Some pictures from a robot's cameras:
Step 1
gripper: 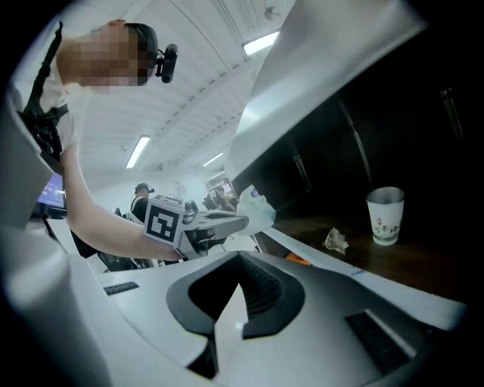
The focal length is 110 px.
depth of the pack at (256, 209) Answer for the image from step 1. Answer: 0.26 m
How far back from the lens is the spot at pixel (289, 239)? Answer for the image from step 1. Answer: 0.29 m
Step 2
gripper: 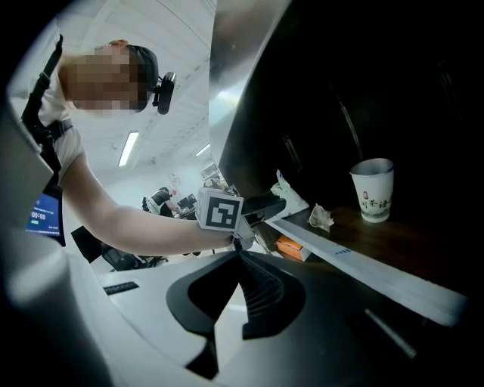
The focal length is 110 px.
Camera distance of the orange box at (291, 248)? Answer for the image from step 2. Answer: 0.44 m
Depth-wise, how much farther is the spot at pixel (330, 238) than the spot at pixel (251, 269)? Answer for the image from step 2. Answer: 0.07 m
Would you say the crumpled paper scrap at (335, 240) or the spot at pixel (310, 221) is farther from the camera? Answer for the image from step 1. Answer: The spot at pixel (310, 221)
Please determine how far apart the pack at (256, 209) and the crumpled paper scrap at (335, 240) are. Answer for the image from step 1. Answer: 0.18 m
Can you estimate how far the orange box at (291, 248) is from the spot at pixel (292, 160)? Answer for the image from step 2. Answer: 0.45 m
